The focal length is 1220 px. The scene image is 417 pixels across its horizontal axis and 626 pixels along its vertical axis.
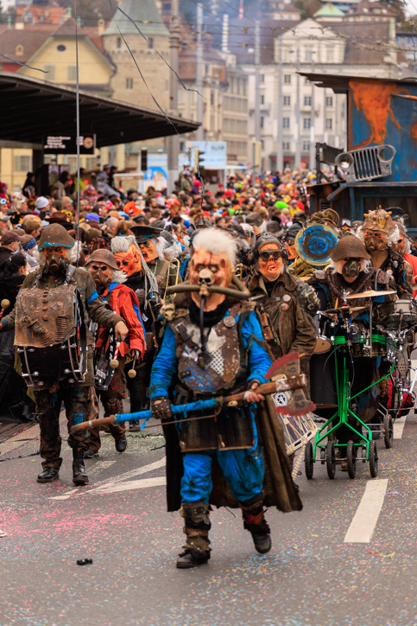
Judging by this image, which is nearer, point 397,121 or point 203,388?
point 203,388

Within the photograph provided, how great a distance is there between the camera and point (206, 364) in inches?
247

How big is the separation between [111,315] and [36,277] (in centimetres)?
59

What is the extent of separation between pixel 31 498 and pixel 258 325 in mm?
2550

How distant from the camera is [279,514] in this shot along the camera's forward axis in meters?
7.51

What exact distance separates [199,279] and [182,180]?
86.6 feet

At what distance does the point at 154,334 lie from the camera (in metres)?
10.5

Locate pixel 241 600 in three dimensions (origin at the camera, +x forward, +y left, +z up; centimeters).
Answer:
(579, -15, -135)

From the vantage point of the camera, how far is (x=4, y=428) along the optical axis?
11.0 m

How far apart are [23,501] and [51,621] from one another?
8.48ft

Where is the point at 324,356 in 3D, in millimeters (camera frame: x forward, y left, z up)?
(8516, -806, -303)

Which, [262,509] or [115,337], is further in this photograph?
[115,337]

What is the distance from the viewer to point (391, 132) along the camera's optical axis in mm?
20843

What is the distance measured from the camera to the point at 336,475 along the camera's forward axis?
8.70 m

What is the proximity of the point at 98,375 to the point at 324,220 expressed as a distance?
3094mm

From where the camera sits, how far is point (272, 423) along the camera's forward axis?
6.51 meters

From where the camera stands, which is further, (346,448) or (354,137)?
(354,137)

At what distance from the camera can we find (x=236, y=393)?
628 cm

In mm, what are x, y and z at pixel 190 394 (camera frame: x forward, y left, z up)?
(6356, 94, -423)

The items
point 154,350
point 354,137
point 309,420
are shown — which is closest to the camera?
point 309,420

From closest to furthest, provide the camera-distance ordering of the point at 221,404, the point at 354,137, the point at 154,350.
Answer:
1. the point at 221,404
2. the point at 154,350
3. the point at 354,137

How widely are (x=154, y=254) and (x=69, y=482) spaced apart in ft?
9.24

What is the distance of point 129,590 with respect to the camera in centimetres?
603
